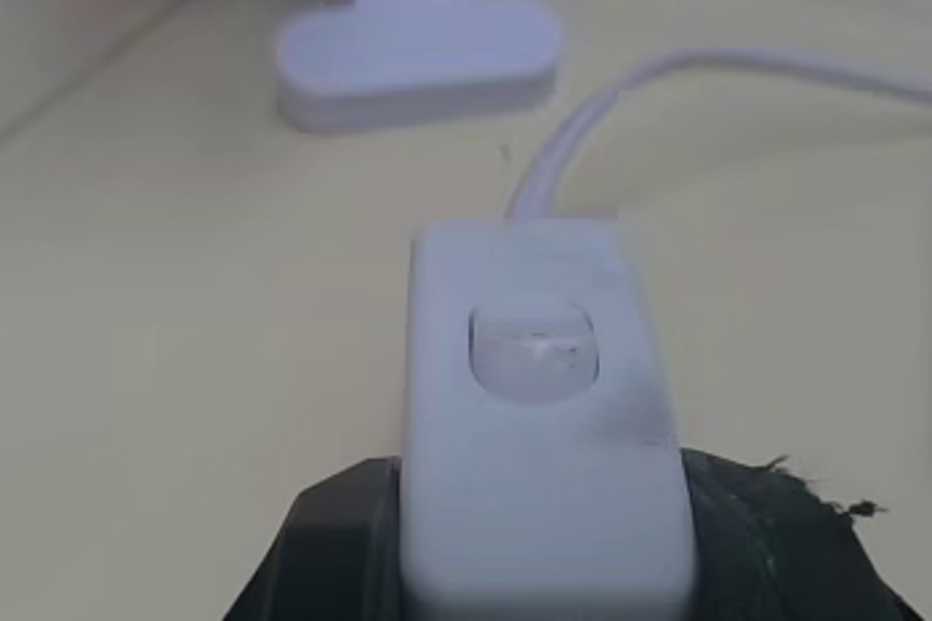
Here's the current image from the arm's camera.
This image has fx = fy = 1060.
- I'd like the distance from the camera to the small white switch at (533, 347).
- It's 9.6 centimetres away.
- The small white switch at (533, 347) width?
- 1.2 centimetres or so.
